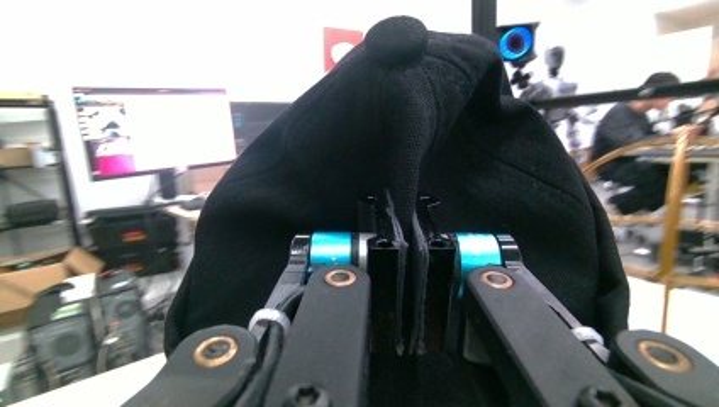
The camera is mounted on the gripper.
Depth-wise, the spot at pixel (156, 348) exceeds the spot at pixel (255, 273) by 1.4 m.
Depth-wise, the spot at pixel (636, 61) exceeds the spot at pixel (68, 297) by 2.3 m.
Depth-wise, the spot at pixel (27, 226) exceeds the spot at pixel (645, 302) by 1.9 m.
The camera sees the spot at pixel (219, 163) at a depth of 1.8 m.
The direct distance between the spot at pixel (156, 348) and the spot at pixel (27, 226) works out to 1.6 m.
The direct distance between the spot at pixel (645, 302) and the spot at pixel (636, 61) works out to 4.2 m.
